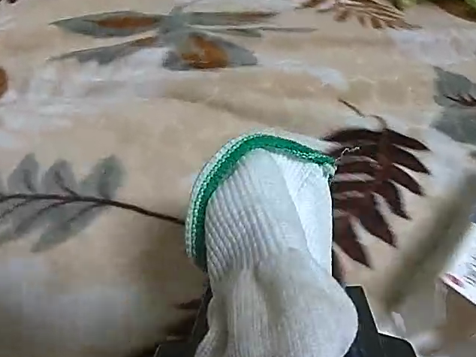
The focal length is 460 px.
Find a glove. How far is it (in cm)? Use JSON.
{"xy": [269, 328], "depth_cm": 7.9}
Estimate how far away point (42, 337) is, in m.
0.147
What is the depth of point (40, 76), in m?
0.253
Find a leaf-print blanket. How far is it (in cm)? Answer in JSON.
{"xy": [1, 147], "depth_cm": 20.8}
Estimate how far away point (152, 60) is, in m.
0.279
